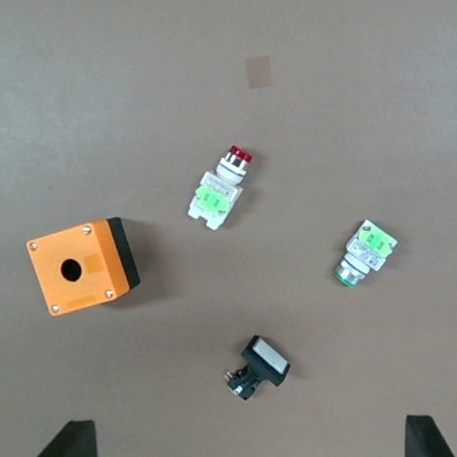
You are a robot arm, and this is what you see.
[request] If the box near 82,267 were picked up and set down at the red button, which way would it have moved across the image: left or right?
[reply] right
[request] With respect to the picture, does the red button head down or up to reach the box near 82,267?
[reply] down
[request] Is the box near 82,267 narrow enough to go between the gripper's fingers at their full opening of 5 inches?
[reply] yes
